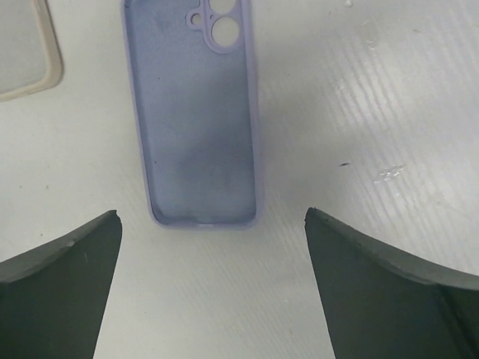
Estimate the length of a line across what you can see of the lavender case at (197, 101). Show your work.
Real size ≈ 7.6 cm
Edge pixels: (135, 106), (253, 97)
Size in pixels = sqrt((253 - 135)^2 + (106 - 97)^2) = 118 px
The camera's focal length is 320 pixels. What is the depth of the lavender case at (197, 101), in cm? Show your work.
Distance = focal length * real size / size in pixels = 320 * 7.6 / 118 = 20.6 cm
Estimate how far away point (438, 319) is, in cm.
6.0
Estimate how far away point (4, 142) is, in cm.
24.5
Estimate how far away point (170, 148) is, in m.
0.206
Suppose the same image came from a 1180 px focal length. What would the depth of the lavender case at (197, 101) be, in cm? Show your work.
Distance = focal length * real size / size in pixels = 1180 * 7.6 / 118 = 76.0 cm
